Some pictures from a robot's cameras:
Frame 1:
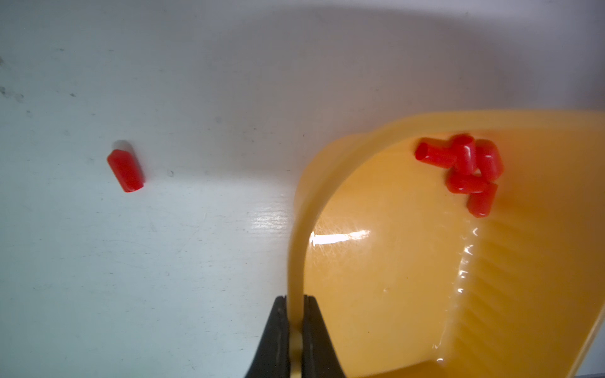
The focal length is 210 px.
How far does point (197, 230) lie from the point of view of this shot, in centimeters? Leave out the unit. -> 14.8
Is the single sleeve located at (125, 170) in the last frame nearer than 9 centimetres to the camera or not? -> No.
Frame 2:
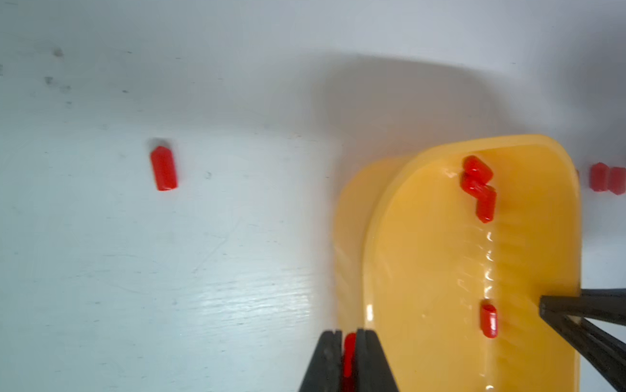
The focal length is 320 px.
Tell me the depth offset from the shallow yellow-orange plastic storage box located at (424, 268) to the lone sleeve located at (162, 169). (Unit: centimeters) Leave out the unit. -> -4.6
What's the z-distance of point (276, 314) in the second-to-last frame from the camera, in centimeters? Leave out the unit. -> 8.0
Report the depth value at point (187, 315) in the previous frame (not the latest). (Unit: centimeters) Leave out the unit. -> 17.4
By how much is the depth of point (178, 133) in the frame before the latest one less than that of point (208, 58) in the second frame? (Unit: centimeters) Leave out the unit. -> 7.0
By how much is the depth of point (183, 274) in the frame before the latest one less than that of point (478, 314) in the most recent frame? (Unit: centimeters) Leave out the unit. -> 9.9
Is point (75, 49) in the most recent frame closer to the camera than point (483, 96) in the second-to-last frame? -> No.
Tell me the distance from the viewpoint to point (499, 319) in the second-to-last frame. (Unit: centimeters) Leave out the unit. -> 15.7
